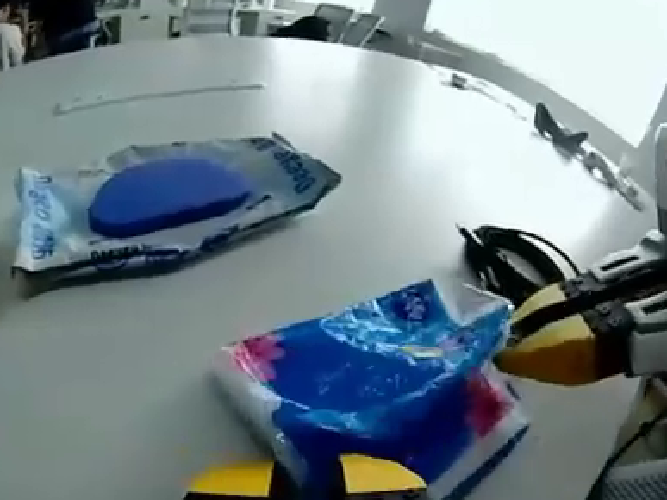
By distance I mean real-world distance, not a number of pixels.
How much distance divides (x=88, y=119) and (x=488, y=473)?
0.47m

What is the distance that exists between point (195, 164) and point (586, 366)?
0.28 metres

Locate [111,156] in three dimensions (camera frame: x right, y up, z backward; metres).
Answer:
(-0.171, 0.080, -0.243)

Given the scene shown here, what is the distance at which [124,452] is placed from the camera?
108 millimetres

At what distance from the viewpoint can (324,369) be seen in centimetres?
13.2

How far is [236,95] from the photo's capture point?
17.44 inches

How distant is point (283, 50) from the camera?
801 mm

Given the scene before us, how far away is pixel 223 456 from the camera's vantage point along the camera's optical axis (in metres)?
0.12

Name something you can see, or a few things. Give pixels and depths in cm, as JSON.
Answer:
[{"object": "thin pale strip", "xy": [152, 95], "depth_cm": 40.7}, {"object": "white round table", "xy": [19, 395], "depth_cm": 10.6}]

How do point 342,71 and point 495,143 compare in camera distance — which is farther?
point 342,71

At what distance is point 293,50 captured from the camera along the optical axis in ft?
2.71

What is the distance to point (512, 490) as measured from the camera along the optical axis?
0.13 metres

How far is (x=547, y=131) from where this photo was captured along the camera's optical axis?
0.91m

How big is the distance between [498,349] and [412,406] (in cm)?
5.9

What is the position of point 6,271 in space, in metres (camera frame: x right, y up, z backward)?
(-0.195, -0.004, -0.153)

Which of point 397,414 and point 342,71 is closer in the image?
point 397,414

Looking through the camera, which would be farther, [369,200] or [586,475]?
[369,200]

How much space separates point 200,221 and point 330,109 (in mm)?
311
